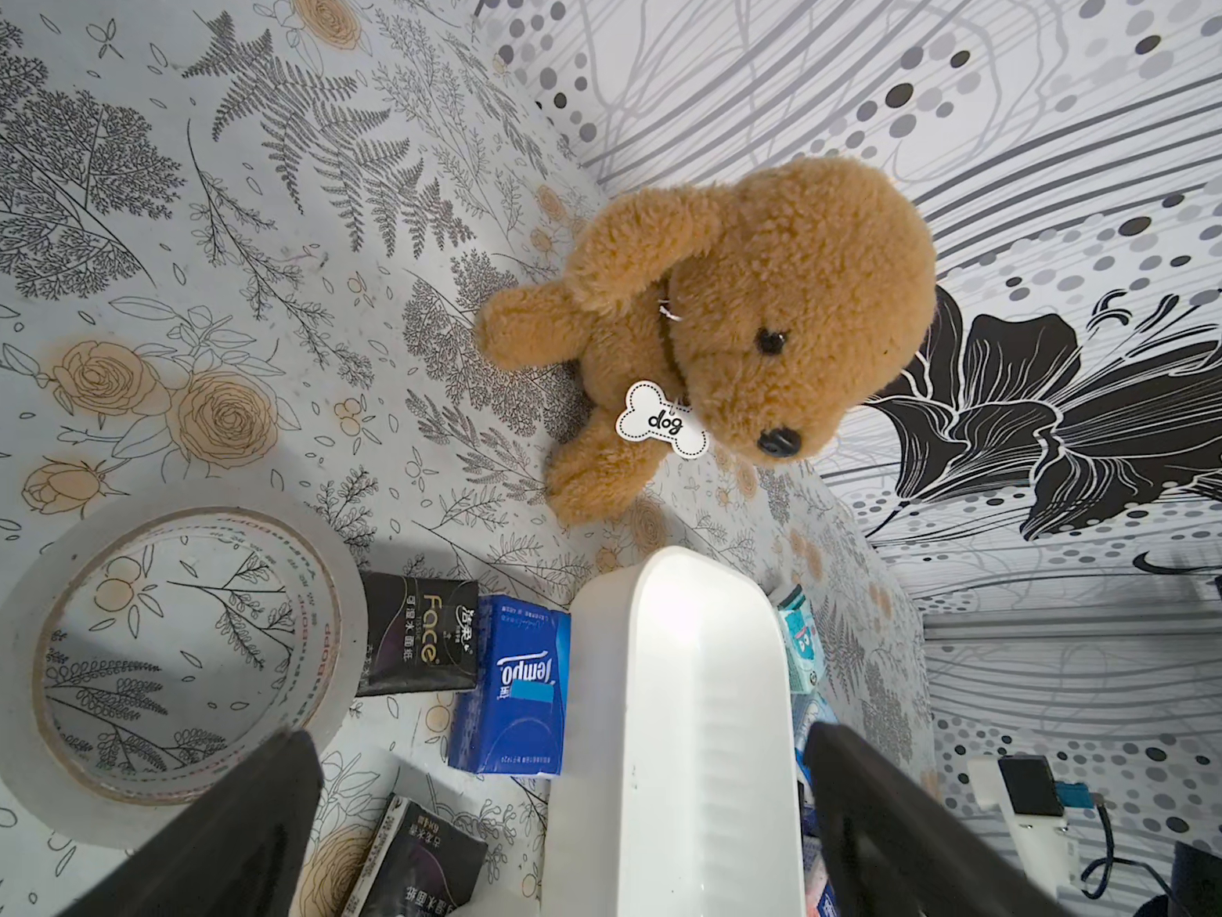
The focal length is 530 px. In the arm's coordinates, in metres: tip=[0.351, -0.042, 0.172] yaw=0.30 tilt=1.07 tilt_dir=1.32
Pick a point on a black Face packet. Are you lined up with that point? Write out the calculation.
Black Face packet: at (419, 654)
Spot straight below the gripper: (304, 715)
Error right in the picture ≈ 0.051 m
Error up in the picture ≈ 0.020 m
Picture right, in the arm's axes = (cos(yaw), sin(yaw)) = (cos(0.30), sin(0.30)) = (0.955, 0.296)
Picture up, in the arm's axes = (-sin(yaw), cos(yaw)) = (-0.296, 0.955)
Move = error right × picture right + error up × picture up = 0.051 × (0.955, 0.296) + 0.020 × (-0.296, 0.955) = (0.043, 0.034) m
Target = tip + move = (0.351, -0.042) + (0.043, 0.034) = (0.394, -0.008) m
Distance to move = √(0.043² + 0.034²) = 0.055 m
Lined up (within 0.02 m)? 0.055 ≥ 0.02, so no
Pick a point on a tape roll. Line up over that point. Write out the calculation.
Tape roll: at (178, 631)
Spot straight below the gripper: (304, 715)
Error right in the picture ≈ -0.034 m
Error up in the picture ≈ 0.026 m
Picture right, in the arm's axes = (cos(yaw), sin(yaw)) = (cos(0.30), sin(0.30)) = (0.955, 0.296)
Picture up, in the arm's axes = (-sin(yaw), cos(yaw)) = (-0.296, 0.955)
Move = error right × picture right + error up × picture up = -0.034 × (0.955, 0.296) + 0.026 × (-0.296, 0.955) = (-0.040, 0.015) m
Target = tip + move = (0.351, -0.042) + (-0.040, 0.015) = (0.311, -0.027) m
Distance to move = √((-0.040)² + 0.015²) = 0.043 m
Lined up before moving (within 0.02 m)? 0.043 ≥ 0.02, so no
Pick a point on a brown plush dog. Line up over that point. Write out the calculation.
Brown plush dog: at (784, 265)
Spot straight below the gripper: (304, 715)
Error right in the picture ≈ 0.115 m
Error up in the picture ≈ 0.156 m
Picture right, in the arm's axes = (cos(yaw), sin(yaw)) = (cos(0.30), sin(0.30)) = (0.955, 0.296)
Picture up, in the arm's axes = (-sin(yaw), cos(yaw)) = (-0.296, 0.955)
Move = error right × picture right + error up × picture up = 0.115 × (0.955, 0.296) + 0.156 × (-0.296, 0.955) = (0.064, 0.183) m
Target = tip + move = (0.351, -0.042) + (0.064, 0.183) = (0.415, 0.141) m
Distance to move = √(0.064² + 0.183²) = 0.194 m
Lined up before moving (within 0.02 m)? 0.194 ≥ 0.02, so no
